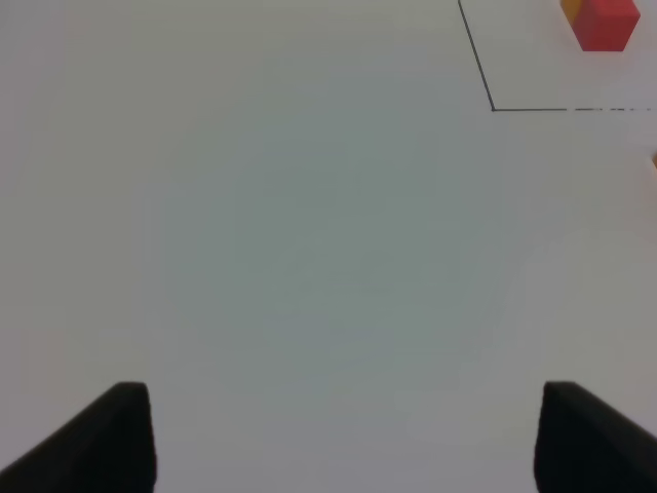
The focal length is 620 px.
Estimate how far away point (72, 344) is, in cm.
37.4
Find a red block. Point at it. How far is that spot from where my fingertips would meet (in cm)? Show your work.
Where the fingertips would meet: pixel (351, 402), depth ~ 12.4 cm
Red block: pixel (603, 26), depth ~ 55.6 cm
Forward = object depth - fingertip depth = 55.6 - 12.4 = 43.2 cm
Right of the fingertips ~ 23.5 cm
Down from the fingertips ~ -22.8 cm
Distance = sqrt(forward**2 + right**2 + down**2) = sqrt(43.2**2 + 23.5**2 + (-22.8)**2) = 54.2 cm
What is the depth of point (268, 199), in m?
0.452
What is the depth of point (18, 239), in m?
0.418
